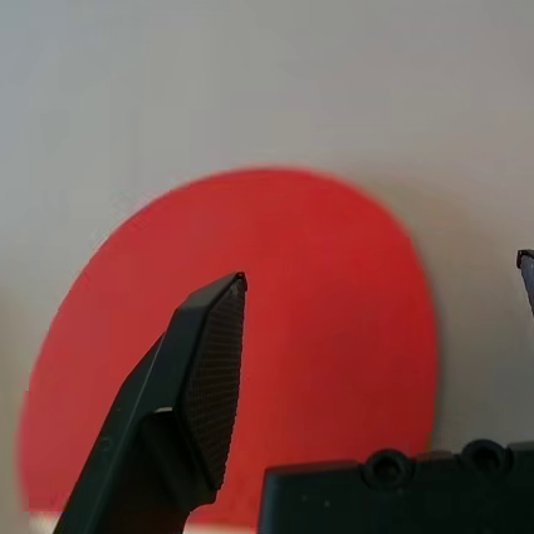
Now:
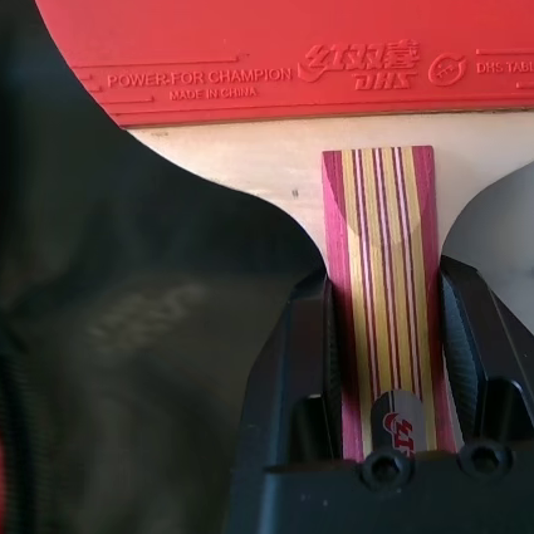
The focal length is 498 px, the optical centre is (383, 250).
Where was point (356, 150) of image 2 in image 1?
out of view
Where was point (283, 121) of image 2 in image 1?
out of view
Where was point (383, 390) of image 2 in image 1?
out of view
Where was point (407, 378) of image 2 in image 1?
out of view
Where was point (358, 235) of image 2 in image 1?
out of view
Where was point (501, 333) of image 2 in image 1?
on the gripper
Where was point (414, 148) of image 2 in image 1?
out of view
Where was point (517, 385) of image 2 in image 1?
on the gripper
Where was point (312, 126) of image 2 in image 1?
out of view
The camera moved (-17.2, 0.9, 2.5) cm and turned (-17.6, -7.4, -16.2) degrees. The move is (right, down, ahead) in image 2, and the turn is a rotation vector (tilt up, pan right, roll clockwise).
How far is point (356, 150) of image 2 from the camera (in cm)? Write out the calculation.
Same point in image 1: out of view, so can't triangulate
Depth ≈ 10.7 cm
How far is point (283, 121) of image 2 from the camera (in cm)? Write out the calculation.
Same point in image 1: out of view, so can't triangulate
Depth ≈ 11.1 cm
